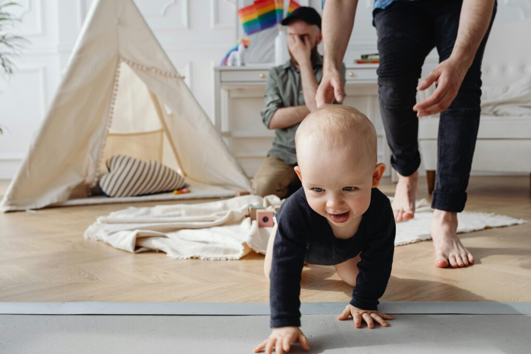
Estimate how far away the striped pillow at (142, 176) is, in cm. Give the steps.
Endpoints: (98, 181), (185, 181)
Actual size ~ 38.7 cm
Size in the image = 185 - 98 = 87 px
Focal length ~ 520 px
Distance from the camera = focal length * actual size / size in the image = 520 * 38.7 / 87 = 231.3 cm
